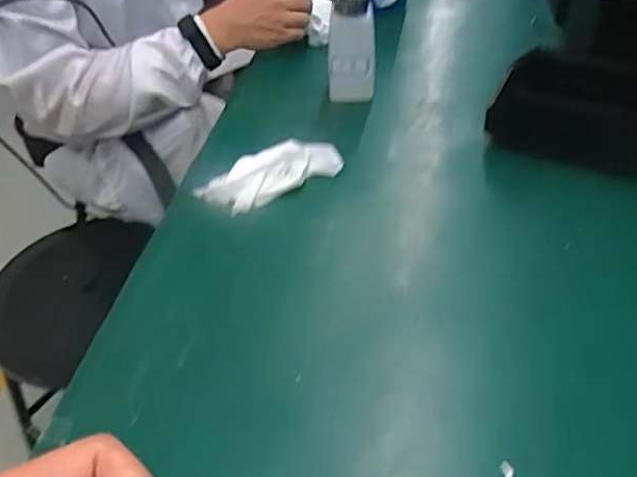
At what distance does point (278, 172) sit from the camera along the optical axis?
0.642 metres

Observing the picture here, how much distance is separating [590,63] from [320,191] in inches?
12.20

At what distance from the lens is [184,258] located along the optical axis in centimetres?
58.9

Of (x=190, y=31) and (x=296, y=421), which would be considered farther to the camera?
(x=190, y=31)

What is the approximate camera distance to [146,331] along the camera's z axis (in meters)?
0.531

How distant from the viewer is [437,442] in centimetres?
45.2

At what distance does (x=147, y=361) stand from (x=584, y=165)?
0.464 m

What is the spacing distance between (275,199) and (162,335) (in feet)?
0.625

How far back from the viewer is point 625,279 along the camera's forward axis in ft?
1.778

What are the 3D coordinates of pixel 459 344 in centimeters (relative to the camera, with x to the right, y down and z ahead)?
(11.7, 8.7, 51.2)

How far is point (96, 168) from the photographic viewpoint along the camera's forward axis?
0.961m

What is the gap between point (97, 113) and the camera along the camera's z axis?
30.14 inches

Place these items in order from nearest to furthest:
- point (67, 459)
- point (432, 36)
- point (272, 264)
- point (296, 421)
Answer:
point (67, 459) → point (296, 421) → point (272, 264) → point (432, 36)

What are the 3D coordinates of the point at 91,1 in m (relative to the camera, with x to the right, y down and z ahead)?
(-0.284, -0.296, 0.758)

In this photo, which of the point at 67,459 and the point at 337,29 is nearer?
the point at 67,459

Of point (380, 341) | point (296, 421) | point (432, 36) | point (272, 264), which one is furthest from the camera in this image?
point (432, 36)

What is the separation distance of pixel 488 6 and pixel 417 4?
0.105 m

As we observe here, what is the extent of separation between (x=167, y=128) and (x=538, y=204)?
59.6 centimetres

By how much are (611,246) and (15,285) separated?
84.6 cm

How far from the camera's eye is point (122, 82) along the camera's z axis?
748 mm

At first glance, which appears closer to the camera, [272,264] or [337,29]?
[272,264]

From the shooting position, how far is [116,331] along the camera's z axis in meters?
0.536

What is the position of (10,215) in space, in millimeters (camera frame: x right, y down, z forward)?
(-1107, -85, 2209)
